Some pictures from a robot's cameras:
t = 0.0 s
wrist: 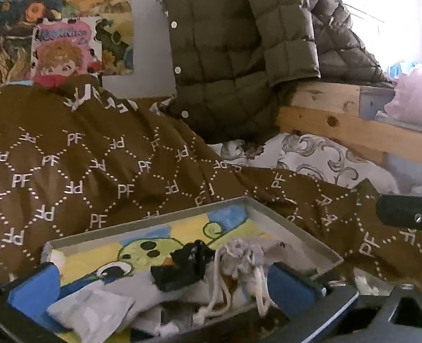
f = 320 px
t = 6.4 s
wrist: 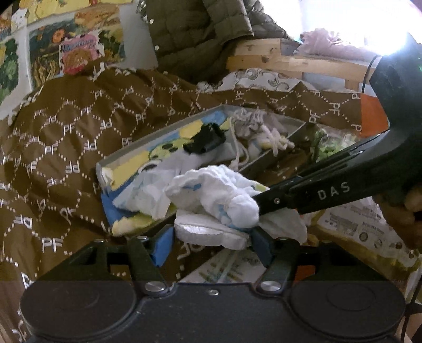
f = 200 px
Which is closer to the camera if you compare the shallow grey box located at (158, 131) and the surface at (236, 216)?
The surface at (236, 216).
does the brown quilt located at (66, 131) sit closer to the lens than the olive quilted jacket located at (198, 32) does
Yes
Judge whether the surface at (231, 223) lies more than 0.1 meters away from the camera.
Yes
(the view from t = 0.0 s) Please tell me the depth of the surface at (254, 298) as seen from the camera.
The camera is 0.311 meters from the surface at (254, 298).
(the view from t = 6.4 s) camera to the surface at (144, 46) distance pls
About 0.881 meters.
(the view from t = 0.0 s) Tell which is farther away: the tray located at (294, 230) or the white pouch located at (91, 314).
The tray lies farther out.
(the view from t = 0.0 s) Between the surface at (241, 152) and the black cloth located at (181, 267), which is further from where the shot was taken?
the surface at (241, 152)
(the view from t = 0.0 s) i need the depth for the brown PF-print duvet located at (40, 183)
Close to 0.493 meters.
